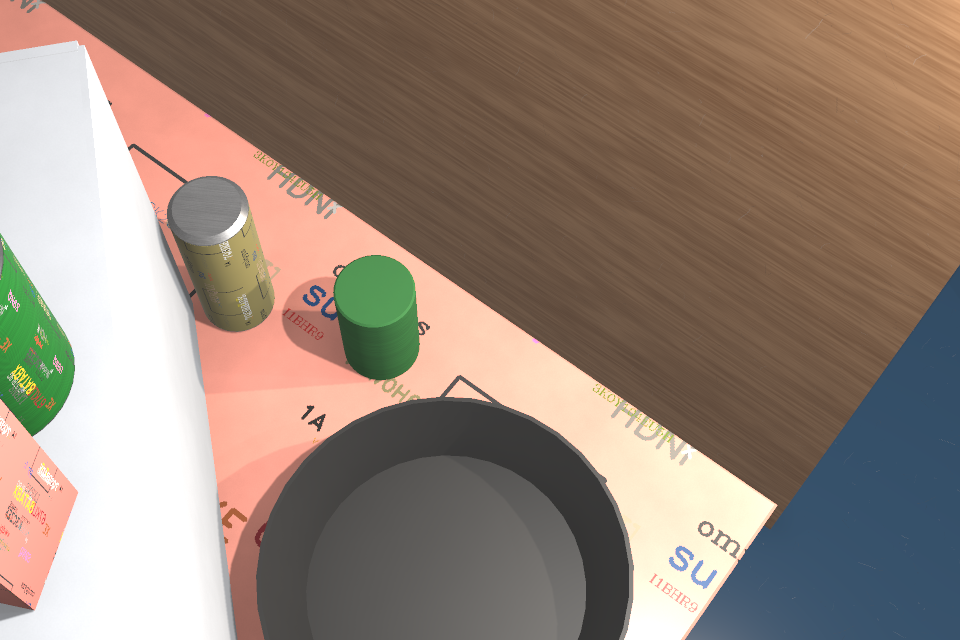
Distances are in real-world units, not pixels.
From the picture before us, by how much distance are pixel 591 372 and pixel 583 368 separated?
0.042 ft

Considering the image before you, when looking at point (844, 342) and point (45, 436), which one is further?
point (844, 342)

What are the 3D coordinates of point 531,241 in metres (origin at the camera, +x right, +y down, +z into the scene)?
(0.059, -0.090, 1.457)

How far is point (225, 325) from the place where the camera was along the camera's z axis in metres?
0.918

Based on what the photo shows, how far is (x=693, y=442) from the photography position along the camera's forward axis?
1.583m

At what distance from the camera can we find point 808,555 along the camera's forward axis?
1.617 m

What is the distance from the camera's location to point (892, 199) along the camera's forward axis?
99.8 cm

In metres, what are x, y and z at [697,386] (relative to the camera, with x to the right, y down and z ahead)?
(0.250, 0.077, 1.460)

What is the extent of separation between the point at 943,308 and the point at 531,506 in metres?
1.107

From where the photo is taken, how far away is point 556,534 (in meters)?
0.859

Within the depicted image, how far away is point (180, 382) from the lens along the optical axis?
793 mm

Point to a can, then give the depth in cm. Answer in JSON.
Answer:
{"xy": [222, 252], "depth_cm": 82.4}

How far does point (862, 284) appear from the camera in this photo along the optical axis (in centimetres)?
110.8

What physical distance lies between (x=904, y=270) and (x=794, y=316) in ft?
0.569

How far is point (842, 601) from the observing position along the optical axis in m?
1.591

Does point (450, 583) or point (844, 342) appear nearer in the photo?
point (450, 583)

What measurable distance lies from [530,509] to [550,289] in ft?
2.213

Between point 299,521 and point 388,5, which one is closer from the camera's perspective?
point 299,521
